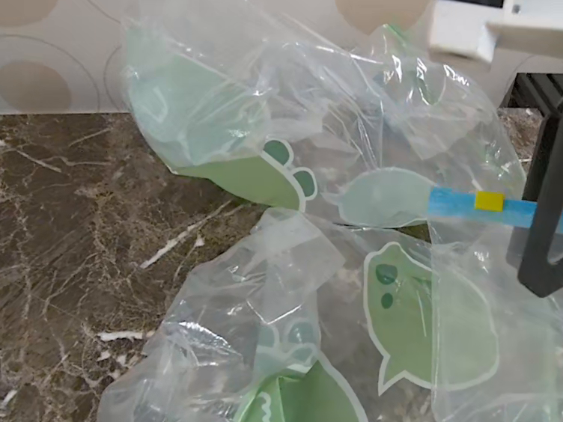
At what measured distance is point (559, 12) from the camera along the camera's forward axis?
0.188 meters

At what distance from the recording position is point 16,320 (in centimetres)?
38.7

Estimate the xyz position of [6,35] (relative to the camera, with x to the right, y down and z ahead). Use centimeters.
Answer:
(-22.8, -14.4, 56.8)

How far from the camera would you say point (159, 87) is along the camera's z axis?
412mm

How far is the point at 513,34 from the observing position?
20.1 centimetres

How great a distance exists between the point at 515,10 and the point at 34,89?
51.4cm

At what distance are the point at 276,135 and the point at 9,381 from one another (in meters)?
0.212

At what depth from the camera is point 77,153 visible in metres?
0.498

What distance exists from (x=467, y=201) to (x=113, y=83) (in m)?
0.459

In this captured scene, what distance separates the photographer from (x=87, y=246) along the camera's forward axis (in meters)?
0.427

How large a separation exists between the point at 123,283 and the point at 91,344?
4.6 centimetres

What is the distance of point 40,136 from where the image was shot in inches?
20.29

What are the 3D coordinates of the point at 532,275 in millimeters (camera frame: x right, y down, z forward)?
(106, 26, 196)

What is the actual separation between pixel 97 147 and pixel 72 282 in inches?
5.42

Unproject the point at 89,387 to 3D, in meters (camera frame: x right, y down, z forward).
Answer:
(-0.107, 0.101, 0.349)

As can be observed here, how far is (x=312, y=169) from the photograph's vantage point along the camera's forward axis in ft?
1.300

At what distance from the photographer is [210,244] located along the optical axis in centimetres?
42.1
